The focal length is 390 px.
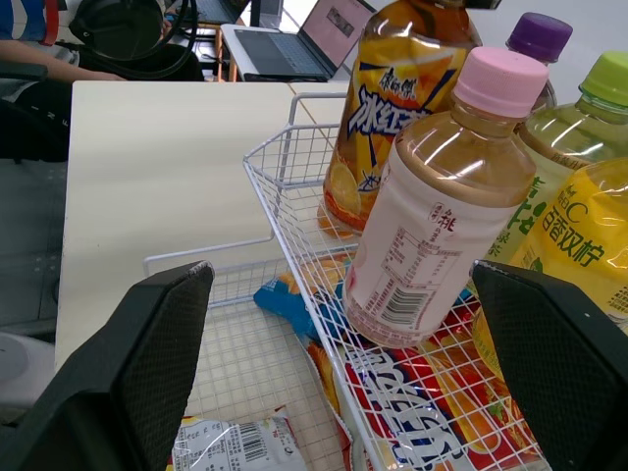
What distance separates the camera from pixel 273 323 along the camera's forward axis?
392mm

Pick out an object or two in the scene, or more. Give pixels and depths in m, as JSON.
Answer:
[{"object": "laptop", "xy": [303, 44], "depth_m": 1.186}]

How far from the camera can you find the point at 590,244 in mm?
163

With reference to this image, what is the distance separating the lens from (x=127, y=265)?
16.15 inches

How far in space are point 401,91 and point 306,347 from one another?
21.8cm

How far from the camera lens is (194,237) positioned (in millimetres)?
449

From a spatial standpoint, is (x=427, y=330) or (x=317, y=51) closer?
(x=427, y=330)

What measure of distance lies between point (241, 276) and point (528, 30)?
1.090 feet

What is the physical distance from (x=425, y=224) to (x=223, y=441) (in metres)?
0.207

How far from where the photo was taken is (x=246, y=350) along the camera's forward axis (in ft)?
1.202

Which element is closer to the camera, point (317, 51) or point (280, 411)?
point (280, 411)

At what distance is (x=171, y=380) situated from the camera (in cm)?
7.3

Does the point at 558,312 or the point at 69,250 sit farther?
the point at 69,250

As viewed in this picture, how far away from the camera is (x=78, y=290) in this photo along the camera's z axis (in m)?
0.381

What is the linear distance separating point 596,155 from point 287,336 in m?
0.293

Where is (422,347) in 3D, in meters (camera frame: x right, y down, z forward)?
(0.073, 0.077, 0.271)

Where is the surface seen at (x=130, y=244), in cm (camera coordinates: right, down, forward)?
(-21.2, 0.7, 43.0)

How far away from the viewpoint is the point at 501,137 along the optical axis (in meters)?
0.158
